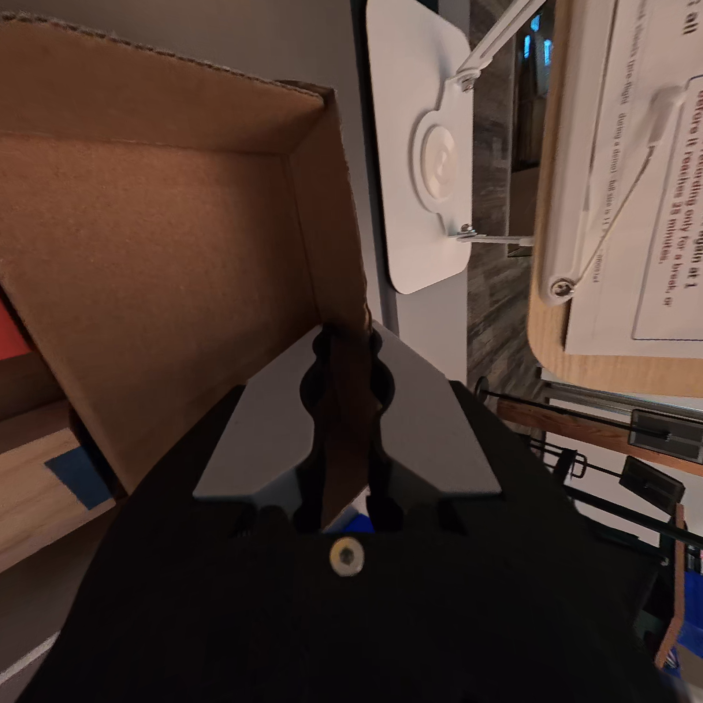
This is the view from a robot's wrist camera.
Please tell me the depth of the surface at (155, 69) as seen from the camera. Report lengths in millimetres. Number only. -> 67
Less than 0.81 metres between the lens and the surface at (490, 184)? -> nope
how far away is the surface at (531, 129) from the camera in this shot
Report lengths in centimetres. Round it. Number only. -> 204
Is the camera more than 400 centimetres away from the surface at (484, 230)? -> nope
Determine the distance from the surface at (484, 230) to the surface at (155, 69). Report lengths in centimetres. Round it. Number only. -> 234
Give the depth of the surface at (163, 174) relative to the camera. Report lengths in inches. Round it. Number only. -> 4
